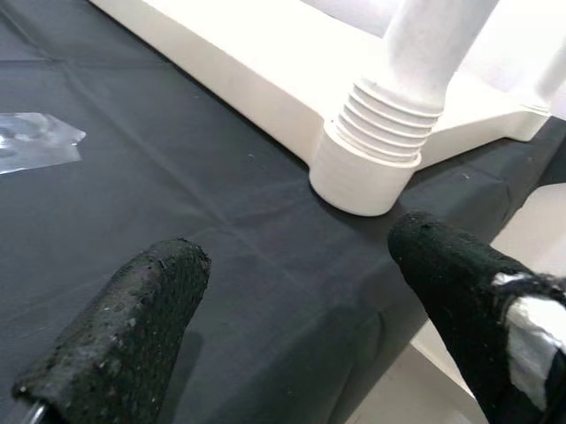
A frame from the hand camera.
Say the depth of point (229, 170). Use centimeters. 21 centimeters
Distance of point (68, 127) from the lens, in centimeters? 20 centimeters
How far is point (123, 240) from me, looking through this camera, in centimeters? 14 centimeters
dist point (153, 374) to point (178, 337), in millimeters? 15 millimeters
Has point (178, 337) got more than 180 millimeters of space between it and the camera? No
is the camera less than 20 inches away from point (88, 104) Yes
